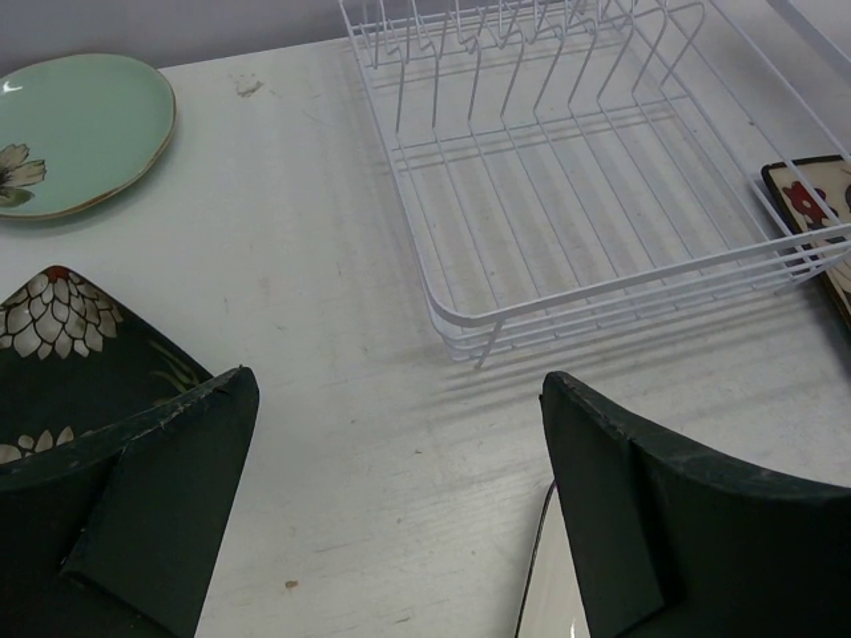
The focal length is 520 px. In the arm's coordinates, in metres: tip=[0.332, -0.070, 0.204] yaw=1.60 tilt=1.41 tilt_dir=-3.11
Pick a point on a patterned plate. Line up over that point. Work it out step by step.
Patterned plate: pixel (84, 364)
Spot straight below the gripper: (406, 511)
Error right in the image ≈ -0.222 m
Error up in the image ≈ 0.092 m
Image right, in the arm's axes = (cos(yaw), sin(yaw)) = (cos(1.60), sin(1.60)) = (-0.029, 1.000)
Image up, in the arm's axes = (-sin(yaw), cos(yaw)) = (-1.000, -0.029)
Move = error right · image right + error up · image up = -0.222 · (-0.029, 1.000) + 0.092 · (-1.000, -0.029) = (-0.086, -0.225) m
Goal = tip + move = (0.332, -0.070) + (-0.086, -0.225) = (0.246, -0.295) m
Length of the move = √((-0.086)² + (-0.225)²) = 0.241 m
Lined up already (within 0.02 m)? 0.241 ≥ 0.02, so no
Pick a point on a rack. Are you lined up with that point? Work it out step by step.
Rack: pixel (580, 196)
Spot straight below the gripper: (406, 511)
Error right in the image ≈ 0.139 m
Error up in the image ≈ 0.248 m
Image right, in the arm's axes = (cos(yaw), sin(yaw)) = (cos(1.60), sin(1.60)) = (-0.029, 1.000)
Image up, in the arm's axes = (-sin(yaw), cos(yaw)) = (-1.000, -0.029)
Move = error right · image right + error up · image up = 0.139 · (-0.029, 1.000) + 0.248 · (-1.000, -0.029) = (-0.252, 0.132) m
Goal = tip + move = (0.332, -0.070) + (-0.252, 0.132) = (0.080, 0.062) m
Length of the move = √((-0.252)² + 0.132²) = 0.284 m
Lined up (within 0.02 m)? 0.284 ≥ 0.02, so no
